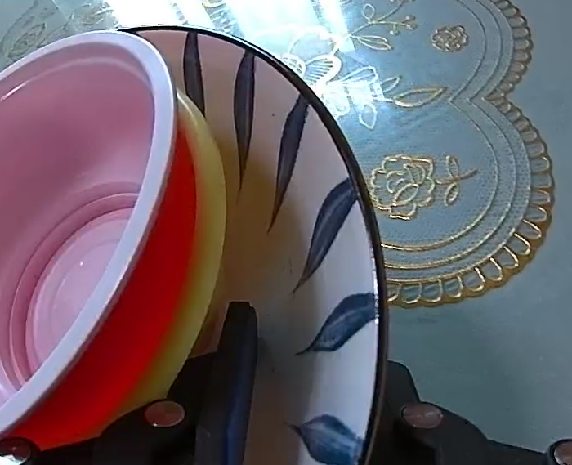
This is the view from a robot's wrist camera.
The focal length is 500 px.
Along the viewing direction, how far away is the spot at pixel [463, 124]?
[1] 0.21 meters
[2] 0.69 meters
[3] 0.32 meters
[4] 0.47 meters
1
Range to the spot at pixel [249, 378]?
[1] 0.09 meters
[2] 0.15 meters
1
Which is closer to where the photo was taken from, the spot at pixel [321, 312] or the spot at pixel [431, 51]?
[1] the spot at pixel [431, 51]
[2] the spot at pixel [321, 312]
2
